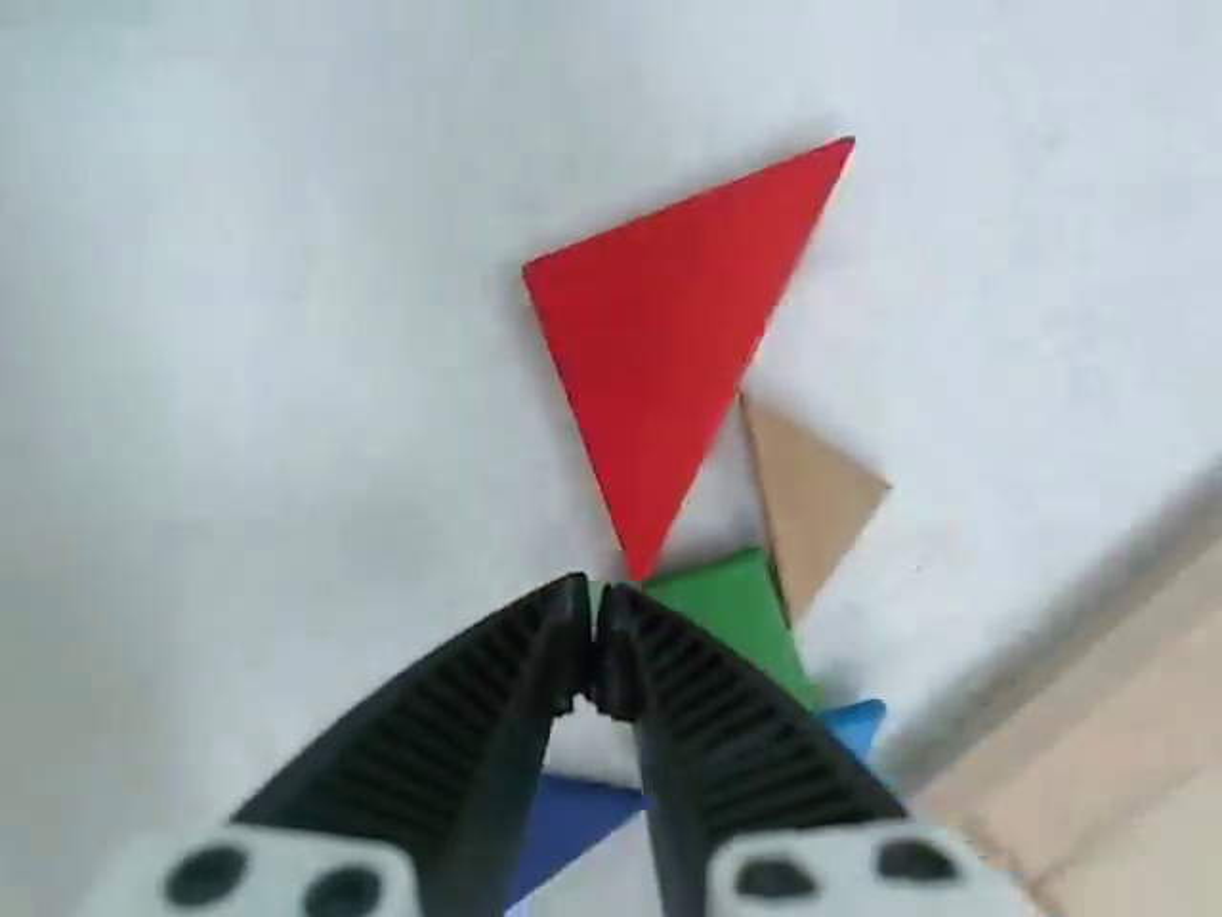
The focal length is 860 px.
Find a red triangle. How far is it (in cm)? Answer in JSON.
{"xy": [669, 335], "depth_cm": 16.8}
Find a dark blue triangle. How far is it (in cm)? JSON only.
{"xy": [564, 820], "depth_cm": 18.2}
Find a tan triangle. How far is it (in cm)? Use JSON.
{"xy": [812, 501], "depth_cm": 17.2}
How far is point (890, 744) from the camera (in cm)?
17.8
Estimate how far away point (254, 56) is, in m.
0.171
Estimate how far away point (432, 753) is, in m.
0.089
